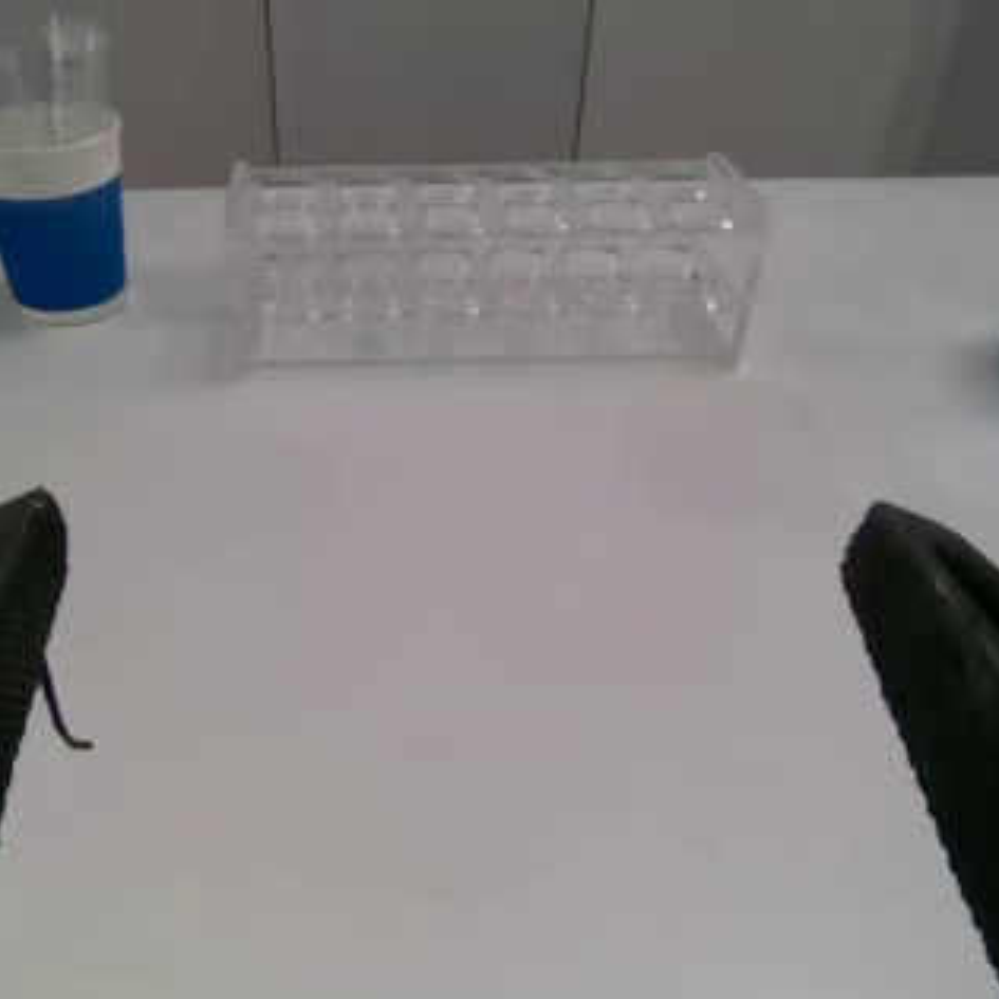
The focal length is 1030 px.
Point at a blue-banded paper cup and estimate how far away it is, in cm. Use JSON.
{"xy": [49, 185], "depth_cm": 47.6}
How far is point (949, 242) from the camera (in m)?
0.583
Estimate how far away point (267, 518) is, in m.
0.399
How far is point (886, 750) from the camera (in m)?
0.310
